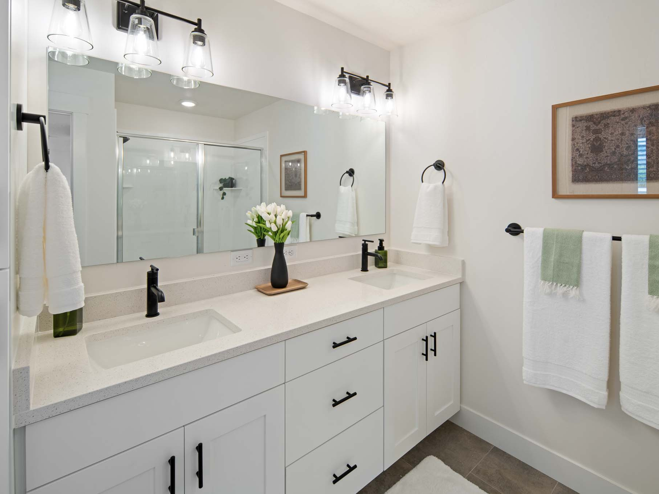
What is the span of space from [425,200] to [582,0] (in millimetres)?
1147

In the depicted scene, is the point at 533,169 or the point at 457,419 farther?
the point at 457,419

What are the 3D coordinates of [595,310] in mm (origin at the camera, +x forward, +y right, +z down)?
(1543, 1191, 285)

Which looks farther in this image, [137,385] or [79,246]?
[79,246]

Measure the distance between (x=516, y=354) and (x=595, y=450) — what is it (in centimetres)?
51

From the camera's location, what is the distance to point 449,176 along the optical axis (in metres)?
2.12

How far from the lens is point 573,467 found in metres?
1.69

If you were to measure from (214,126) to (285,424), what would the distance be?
51.9 inches

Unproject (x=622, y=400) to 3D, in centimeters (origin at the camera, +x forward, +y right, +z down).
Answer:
(148, 126, 66)

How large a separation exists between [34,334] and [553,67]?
8.05ft

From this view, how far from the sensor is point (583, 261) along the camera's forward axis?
1563 millimetres

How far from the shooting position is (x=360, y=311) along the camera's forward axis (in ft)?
4.82

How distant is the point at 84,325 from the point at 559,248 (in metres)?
2.04

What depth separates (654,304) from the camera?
1.37 meters

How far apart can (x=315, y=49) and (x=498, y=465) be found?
2550mm

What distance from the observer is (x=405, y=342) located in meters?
1.71

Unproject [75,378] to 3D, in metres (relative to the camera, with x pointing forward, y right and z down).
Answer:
(0.90, -0.68, 0.35)

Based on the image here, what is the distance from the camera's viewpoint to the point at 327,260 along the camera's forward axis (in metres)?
2.12

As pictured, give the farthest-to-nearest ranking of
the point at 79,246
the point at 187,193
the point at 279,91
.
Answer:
the point at 279,91
the point at 187,193
the point at 79,246

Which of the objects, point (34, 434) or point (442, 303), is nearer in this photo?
point (34, 434)

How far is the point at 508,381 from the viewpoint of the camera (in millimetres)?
1925

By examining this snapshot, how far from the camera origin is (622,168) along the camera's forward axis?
1.50m

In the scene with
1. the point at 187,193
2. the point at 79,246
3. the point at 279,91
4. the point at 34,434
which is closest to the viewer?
the point at 34,434
